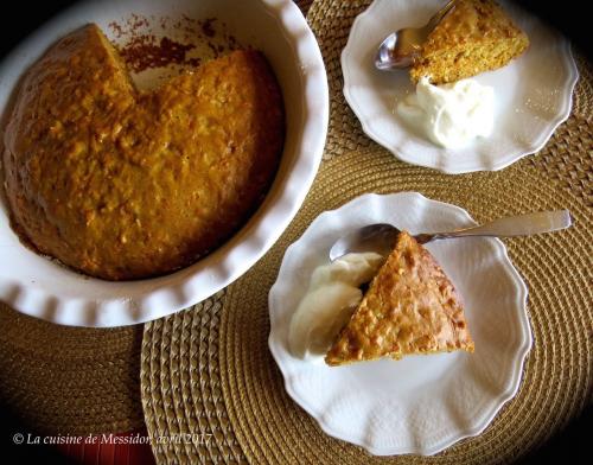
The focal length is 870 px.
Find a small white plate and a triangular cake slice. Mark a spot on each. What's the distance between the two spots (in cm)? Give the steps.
Small white plate: pixel (412, 380), depth: about 56.2 cm
Triangular cake slice: pixel (405, 311), depth: about 54.5 cm
Difference across the image: about 4.6 cm
Depth difference = 56.2 - 54.5 = 1.7 cm
Straight-line distance = sqrt(difference across the image^2 + depth difference^2) = sqrt(4.6^2 + 1.7^2) = 4.9 cm
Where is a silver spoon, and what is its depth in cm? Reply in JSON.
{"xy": [491, 229], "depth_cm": 57.3}
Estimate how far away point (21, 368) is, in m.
0.582
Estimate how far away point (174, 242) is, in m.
0.505
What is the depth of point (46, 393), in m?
0.578
